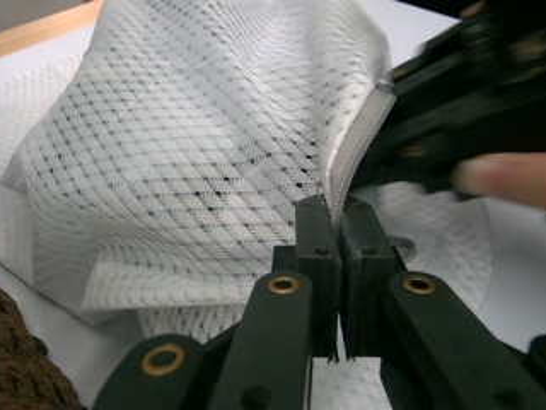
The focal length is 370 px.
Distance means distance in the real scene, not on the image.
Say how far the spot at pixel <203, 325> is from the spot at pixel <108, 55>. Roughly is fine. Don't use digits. one hundred seven millimetres
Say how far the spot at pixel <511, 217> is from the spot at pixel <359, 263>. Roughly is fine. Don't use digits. one hundred eighty-four millimetres
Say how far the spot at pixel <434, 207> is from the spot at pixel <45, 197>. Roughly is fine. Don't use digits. one hundred eighty-eight millimetres
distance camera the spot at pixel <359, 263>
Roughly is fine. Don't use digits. seventy-five millimetres
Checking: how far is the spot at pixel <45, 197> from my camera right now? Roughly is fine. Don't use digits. one hundred twenty-nine millimetres
